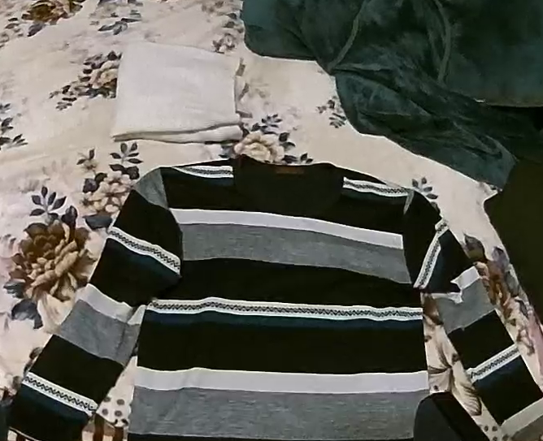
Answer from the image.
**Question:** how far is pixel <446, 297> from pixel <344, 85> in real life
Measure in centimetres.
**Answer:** 48.8 cm.

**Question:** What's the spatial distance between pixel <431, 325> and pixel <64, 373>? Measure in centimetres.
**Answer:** 56.4 cm.

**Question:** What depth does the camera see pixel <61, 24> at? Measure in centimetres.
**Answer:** 106.6 cm.

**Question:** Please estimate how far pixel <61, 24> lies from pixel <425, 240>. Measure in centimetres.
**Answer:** 94.5 cm.

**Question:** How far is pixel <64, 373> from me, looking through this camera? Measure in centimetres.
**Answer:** 63.5 cm.

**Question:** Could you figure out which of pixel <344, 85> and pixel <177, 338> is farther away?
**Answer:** Pixel <344, 85>.

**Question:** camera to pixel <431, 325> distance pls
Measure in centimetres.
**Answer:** 76.5 cm.

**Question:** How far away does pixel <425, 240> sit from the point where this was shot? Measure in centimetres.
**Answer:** 83.9 cm.

